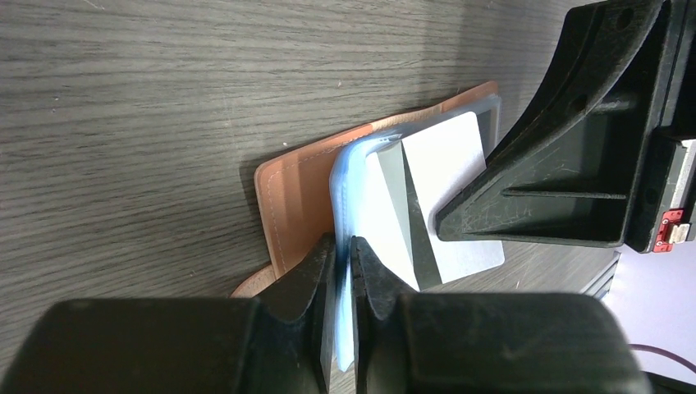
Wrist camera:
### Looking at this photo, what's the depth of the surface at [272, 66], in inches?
4.7

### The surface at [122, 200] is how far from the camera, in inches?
4.0

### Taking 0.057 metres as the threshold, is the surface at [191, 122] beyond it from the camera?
Yes

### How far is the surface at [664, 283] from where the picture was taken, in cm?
55.8

